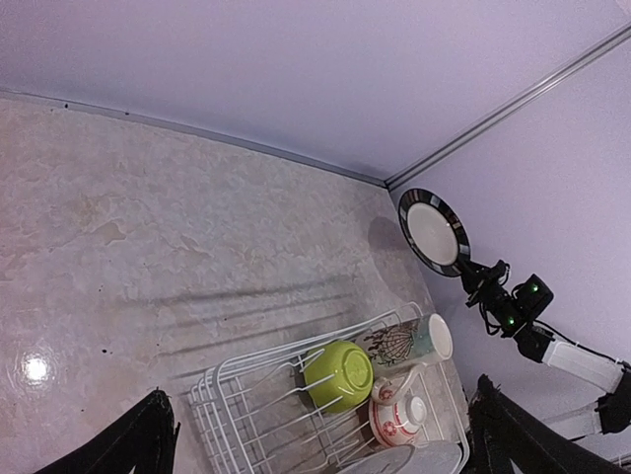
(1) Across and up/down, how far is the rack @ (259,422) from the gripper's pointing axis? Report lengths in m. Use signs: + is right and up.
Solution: [-0.072, -0.295]
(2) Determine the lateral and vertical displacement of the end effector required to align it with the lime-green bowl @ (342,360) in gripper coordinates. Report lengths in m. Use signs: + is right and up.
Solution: [0.036, -0.259]
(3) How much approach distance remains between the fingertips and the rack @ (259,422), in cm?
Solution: 19.1
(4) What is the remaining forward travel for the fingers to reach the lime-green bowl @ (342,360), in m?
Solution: 0.269
